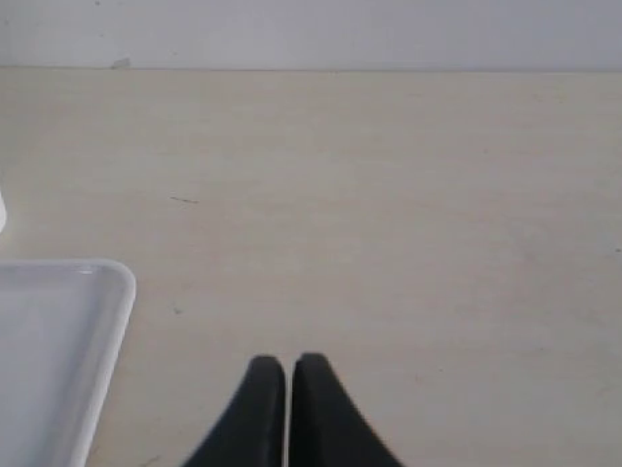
**How far does pixel 531,146 lie from the point of view of this shot? Give it in centimeters.**
53.4 cm

**Need the camera-distance difference: pixel 193,306 minus pixel 208,405. Give it in centimeters.**
5.7 cm

**From where this photo was taken, how far away is pixel 31,462? Give it in centimeters.**
30.2 cm

**Estimate the distance between the camera and pixel 59,228. Give it in centimeters.**
44.8 cm

**pixel 266,43 further than 100 cm from cam**
No

**How much distance separates the camera from pixel 191,404? Give it in centimeters.**
33.0 cm

**How far are pixel 266,43 and pixel 531,146 from each other? Give it in centimeters.**
27.0 cm

